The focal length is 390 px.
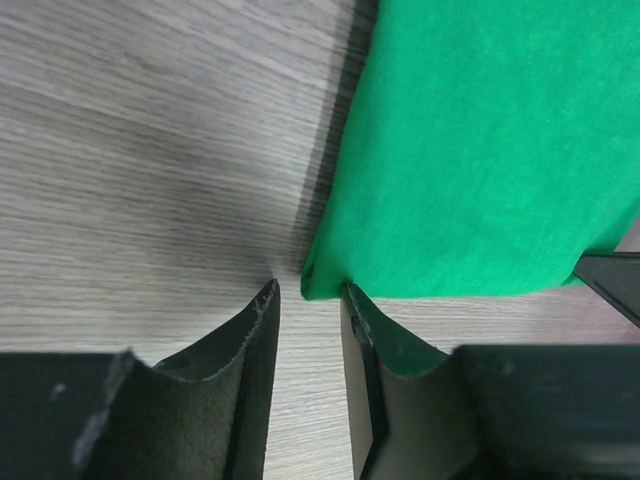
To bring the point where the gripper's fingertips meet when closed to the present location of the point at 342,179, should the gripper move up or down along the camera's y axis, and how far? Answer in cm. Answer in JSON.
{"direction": "up", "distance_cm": 4.0}

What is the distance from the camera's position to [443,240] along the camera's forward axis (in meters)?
0.167

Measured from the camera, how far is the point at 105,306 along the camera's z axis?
12.2 centimetres

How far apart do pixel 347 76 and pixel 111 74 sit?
0.224ft

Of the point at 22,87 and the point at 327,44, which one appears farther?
the point at 327,44

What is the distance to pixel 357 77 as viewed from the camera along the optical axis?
0.128 m

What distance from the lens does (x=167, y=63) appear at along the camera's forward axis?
0.100 metres

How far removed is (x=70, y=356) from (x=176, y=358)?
0.047 m

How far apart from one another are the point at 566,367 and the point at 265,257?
0.385ft

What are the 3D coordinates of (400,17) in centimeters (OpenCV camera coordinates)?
(2.4, -6.7, 11.7)

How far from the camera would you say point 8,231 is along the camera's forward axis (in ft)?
0.329

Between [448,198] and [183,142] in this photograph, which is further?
[448,198]

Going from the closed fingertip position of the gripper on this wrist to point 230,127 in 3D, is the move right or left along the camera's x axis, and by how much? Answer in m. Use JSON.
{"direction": "left", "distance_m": 0.023}

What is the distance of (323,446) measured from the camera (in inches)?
8.81

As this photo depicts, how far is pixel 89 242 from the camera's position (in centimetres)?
11.1

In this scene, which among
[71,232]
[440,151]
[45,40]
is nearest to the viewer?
[45,40]

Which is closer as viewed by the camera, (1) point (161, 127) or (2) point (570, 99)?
(1) point (161, 127)

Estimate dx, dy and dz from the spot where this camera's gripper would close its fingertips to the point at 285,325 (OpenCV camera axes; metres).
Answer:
(-0.011, 0.017, 0.015)

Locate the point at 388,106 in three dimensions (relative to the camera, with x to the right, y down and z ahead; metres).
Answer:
(0.022, -0.044, 0.128)

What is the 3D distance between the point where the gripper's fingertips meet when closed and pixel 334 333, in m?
0.041

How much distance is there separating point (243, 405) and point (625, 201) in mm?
241

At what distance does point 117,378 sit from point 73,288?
0.327ft

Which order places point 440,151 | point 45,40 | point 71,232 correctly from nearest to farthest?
point 45,40, point 71,232, point 440,151

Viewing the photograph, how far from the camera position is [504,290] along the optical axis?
0.212 m

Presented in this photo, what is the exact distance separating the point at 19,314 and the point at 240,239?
2.64 inches

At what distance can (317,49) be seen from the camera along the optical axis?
11.7 cm

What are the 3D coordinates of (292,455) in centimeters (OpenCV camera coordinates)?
(-1.6, 11.6, 21.3)
